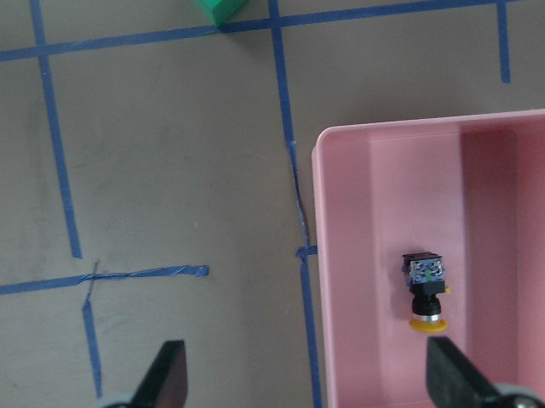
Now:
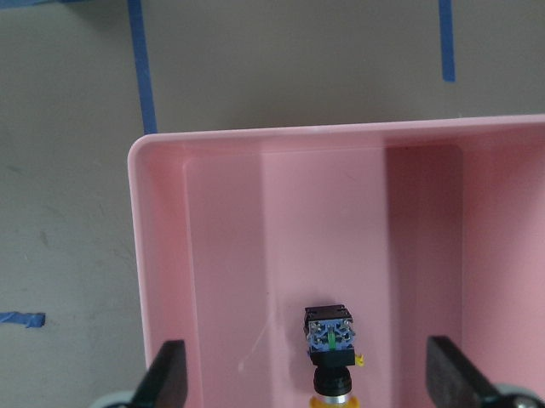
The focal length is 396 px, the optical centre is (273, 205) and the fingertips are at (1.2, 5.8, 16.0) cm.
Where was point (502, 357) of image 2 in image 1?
out of view
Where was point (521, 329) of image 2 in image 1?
out of view
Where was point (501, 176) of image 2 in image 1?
out of view
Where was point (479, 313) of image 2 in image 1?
[531, 254]
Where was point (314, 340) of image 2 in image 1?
[415, 275]
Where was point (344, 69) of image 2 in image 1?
[429, 76]
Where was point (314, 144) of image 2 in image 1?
[408, 133]
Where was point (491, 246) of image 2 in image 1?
[541, 205]
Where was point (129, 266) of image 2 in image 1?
[272, 228]
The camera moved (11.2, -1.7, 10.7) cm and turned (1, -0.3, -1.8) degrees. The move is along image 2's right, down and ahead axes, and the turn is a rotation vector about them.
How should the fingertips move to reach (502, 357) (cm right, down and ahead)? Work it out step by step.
Same point in image 1: out of view, so can't triangulate
Depth by eye ≈ 28.4 cm
Right of the camera = (x - centre x) × depth / focal length = (502 - 273) × 28.4 / 396 = 16.4 cm
Down from the camera = (y - centre y) × depth / focal length = (357 - 205) × 28.4 / 396 = 10.9 cm
From the fingertips = (right, down, depth) - fingertips = (16.4, 10.9, 28.4) - (1.2, 5.8, 16.0) = (15.2, 5.1, 12.4) cm
Between the fingers? no
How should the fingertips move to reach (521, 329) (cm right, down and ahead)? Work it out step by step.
Same point in image 1: out of view, so can't triangulate
Depth by eye ≈ 26.6 cm
Right of the camera ≈ 16.8 cm
Down from the camera ≈ 8.4 cm
From the fingertips = (right, down, depth) - fingertips = (16.8, 8.4, 26.6) - (1.2, 5.8, 16.0) = (15.6, 2.6, 10.6) cm
Between the fingers? no
